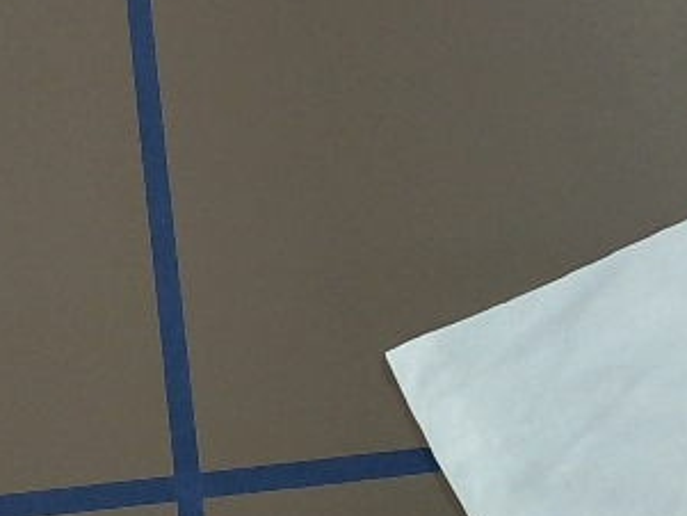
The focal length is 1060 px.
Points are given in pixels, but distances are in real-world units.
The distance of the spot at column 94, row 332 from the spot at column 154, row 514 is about eight centimetres.
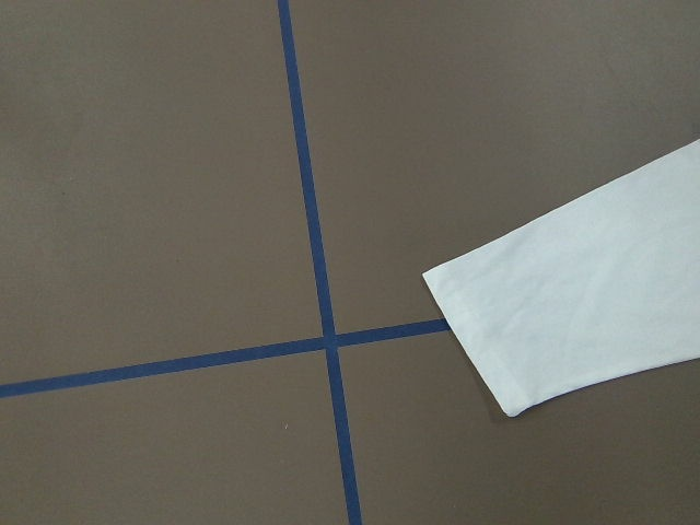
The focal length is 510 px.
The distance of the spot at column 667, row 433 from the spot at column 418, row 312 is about twenty-one centimetres.
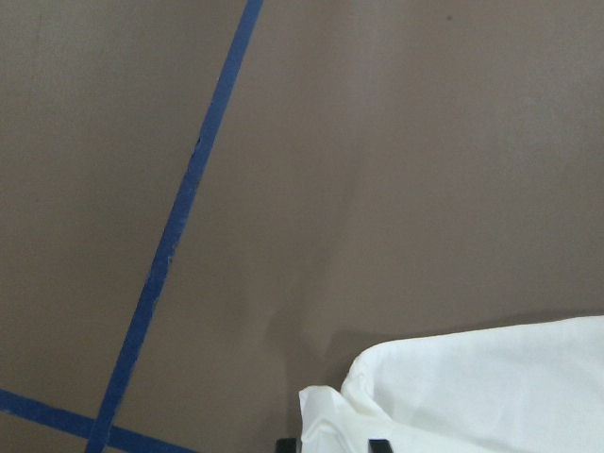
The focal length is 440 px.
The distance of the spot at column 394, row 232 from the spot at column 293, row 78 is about eleven centimetres.
